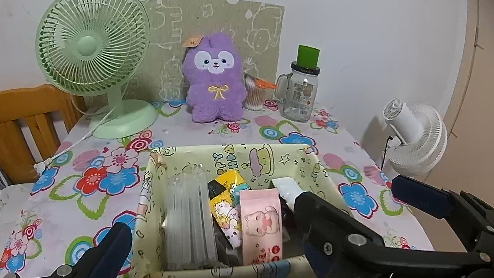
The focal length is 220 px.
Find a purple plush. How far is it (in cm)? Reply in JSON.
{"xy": [215, 80], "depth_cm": 45.5}
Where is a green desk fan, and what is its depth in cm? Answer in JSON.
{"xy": [91, 48], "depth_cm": 27.9}
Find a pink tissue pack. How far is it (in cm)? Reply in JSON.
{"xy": [260, 228], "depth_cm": 19.7}
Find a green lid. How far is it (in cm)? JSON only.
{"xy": [308, 57], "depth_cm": 42.8}
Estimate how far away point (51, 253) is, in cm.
22.1
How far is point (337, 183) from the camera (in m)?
0.348
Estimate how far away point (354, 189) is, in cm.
33.7
